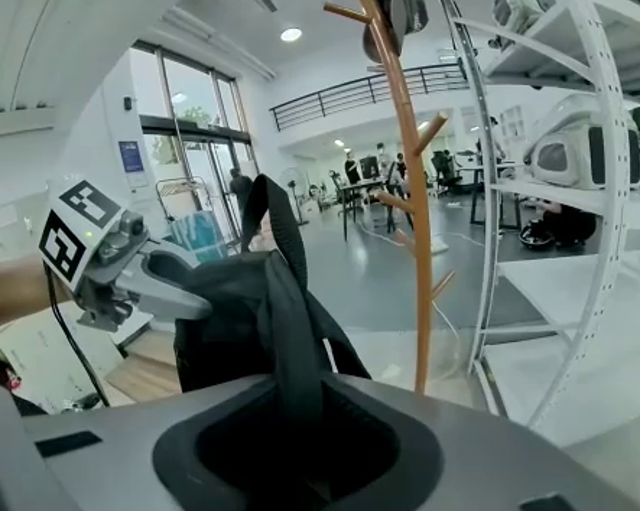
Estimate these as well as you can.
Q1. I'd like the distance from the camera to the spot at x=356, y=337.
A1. 1.25m from the camera.

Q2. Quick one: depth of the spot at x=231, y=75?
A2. Maybe 4.64m.

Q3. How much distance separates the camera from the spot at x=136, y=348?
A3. Depth: 1.69m.

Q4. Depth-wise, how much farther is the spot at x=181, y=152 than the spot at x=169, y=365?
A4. That's about 1.89m.

